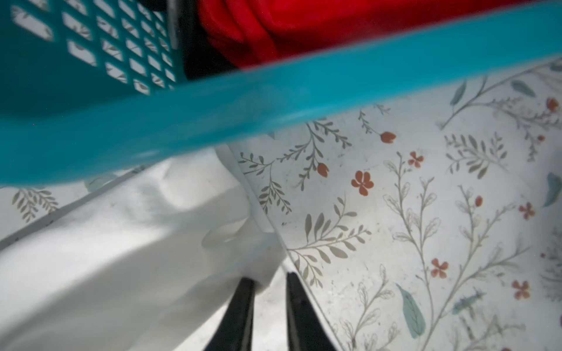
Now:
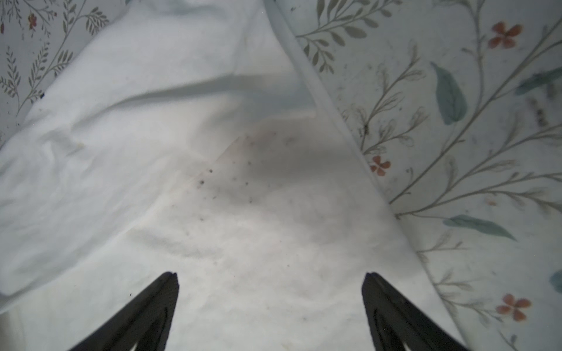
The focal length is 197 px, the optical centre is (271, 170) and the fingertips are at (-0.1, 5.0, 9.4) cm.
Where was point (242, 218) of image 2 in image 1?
out of view
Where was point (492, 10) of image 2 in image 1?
[429, 249]
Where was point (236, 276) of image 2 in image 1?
out of view
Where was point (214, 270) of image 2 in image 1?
out of view
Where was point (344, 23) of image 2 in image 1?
[328, 243]
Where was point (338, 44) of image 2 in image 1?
[325, 261]
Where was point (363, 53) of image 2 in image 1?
[346, 271]
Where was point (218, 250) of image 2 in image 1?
out of view
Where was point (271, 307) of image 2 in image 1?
out of view
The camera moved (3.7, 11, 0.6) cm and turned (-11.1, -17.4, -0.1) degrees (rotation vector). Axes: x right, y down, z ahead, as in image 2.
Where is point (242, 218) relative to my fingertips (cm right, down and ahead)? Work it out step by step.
In image 1: out of view, so can't triangulate
Depth ≈ 14.9 cm
Right of the camera ≈ -2.2 cm
Down from the camera ≈ 3.4 cm
From the fingertips = (right, down, depth) - fingertips = (-2.2, 3.4, 14.9) - (-0.1, 5.0, 9.4) = (-2.1, -1.6, 5.5) cm
Between the fingers? no
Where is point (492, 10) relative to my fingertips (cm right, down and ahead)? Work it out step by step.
In image 1: (429, 249)
Lens distortion: small
Corrected for the turn = (429, 249) rotated by (11.1, 17.4, 0.1) degrees = (544, 228)
Parallax in y = 228 - 10 = 218 px
Pixels from centre = 228 - 170 = 58 px
Depth = (focal length × move down - pixels from centre × move ahead) / parallax = (197 × 11 - 58 × 0.6) / 218 = (2167 - 34.8) / 218 = 2132.2 / 218 = 9.8 cm
Right of the camera ≈ 11.1 cm
Down from the camera ≈ -7.5 cm
From the fingertips = (right, down, depth) - fingertips = (11.1, -7.5, 9.8) - (-0.1, 5.0, 9.4) = (11.2, -12.5, 0.4) cm
Between the fingers? no
